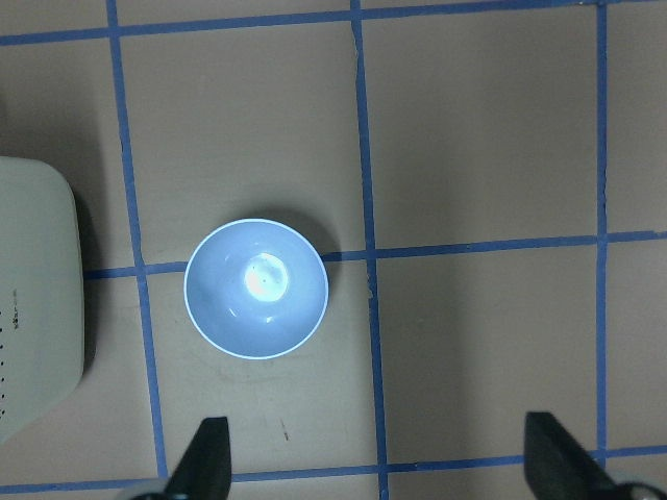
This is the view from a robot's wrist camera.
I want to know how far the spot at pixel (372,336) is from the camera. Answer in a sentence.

The camera is separated from the spot at pixel (372,336) by 520 millimetres.

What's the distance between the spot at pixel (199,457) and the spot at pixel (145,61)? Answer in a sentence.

The real-world distance between the spot at pixel (199,457) and the spot at pixel (145,61) is approximately 451 millimetres.

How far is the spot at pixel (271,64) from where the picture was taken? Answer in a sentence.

Measured from the camera, the spot at pixel (271,64) is 472 millimetres away.

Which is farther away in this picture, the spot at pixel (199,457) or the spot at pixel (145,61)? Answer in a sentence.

For the spot at pixel (199,457) versus the spot at pixel (145,61), the deeper object is the spot at pixel (145,61).

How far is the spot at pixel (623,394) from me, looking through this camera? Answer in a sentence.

In camera coordinates, the spot at pixel (623,394) has a depth of 533 millimetres.

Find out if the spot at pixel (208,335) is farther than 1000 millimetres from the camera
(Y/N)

N

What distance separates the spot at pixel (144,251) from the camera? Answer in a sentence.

The spot at pixel (144,251) appears at a camera distance of 504 millimetres.

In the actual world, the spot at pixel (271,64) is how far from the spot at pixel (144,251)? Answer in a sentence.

Measured in 3D, the distance from the spot at pixel (271,64) to the spot at pixel (144,251) is 229 millimetres.

